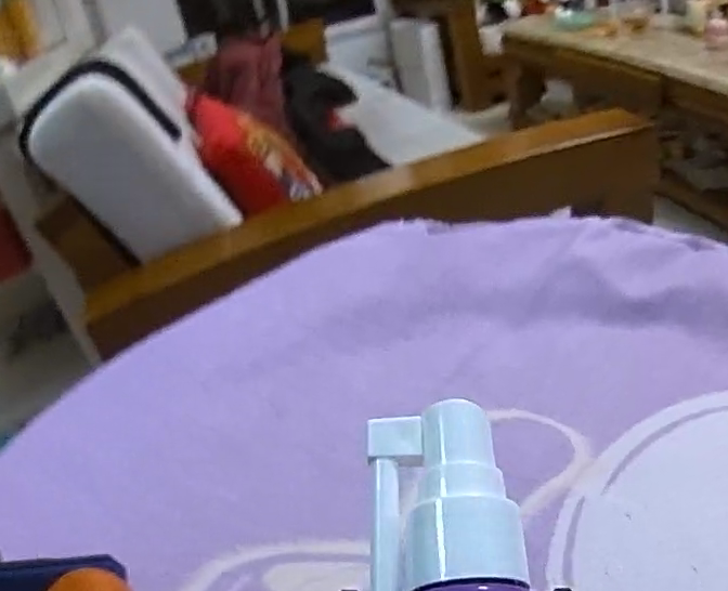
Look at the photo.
Of the point at (x=242, y=535) and the point at (x=657, y=75), nearest the camera position is the point at (x=242, y=535).
The distance from the camera to the point at (x=164, y=116) minus the distance to the point at (x=388, y=404) comes out to 64 centimetres.
Of the point at (x=579, y=251) and the point at (x=585, y=171), the more distant from the viewpoint is the point at (x=585, y=171).
The distance between the lens and the point at (x=477, y=112) is 288 centimetres.
Straight-line distance, the point at (x=242, y=535) to the point at (x=388, y=404): 9 centimetres.
